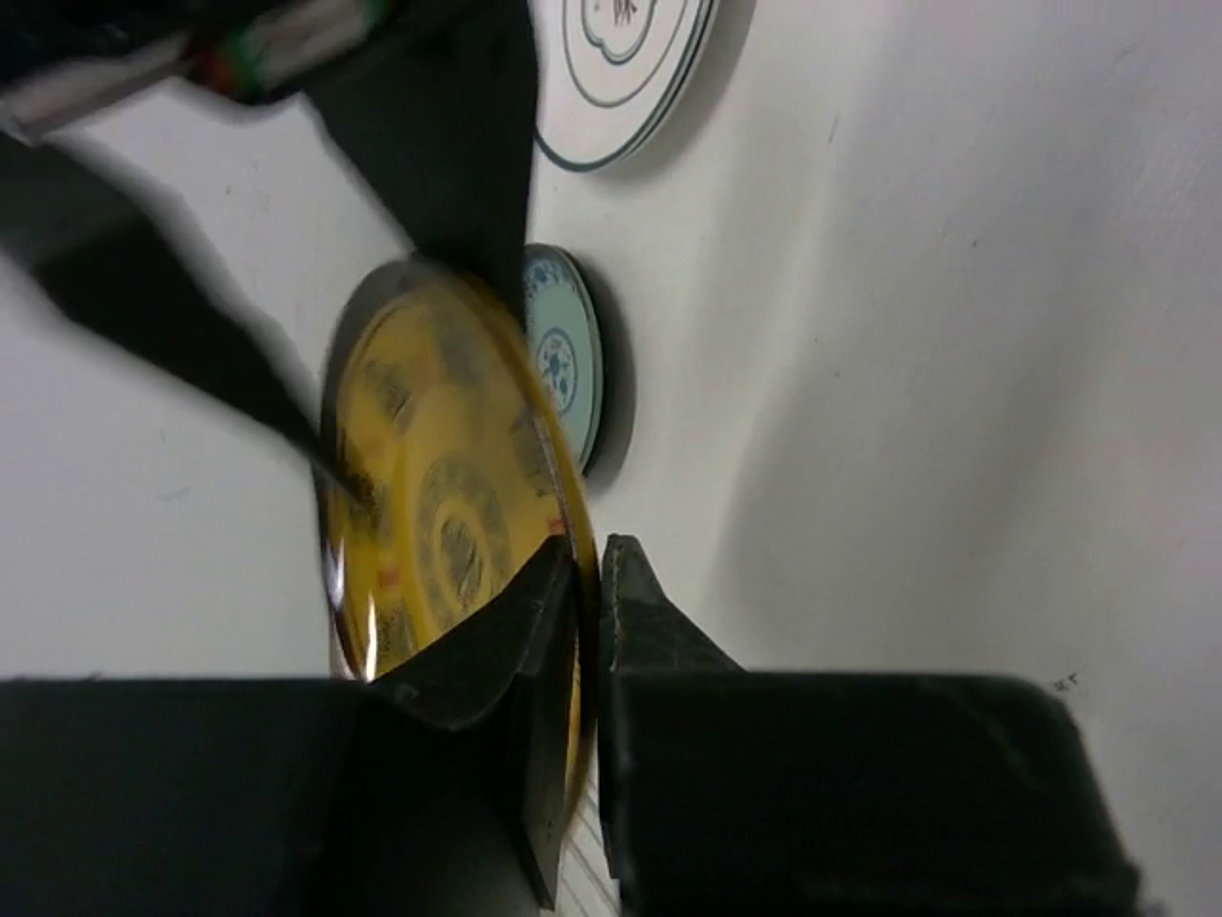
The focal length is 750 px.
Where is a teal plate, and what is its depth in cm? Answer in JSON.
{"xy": [562, 319], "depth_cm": 43.9}
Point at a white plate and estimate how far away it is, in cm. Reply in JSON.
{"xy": [617, 58], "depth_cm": 38.7}
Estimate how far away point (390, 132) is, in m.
0.16
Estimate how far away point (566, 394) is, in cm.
44.3
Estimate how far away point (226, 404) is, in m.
0.13
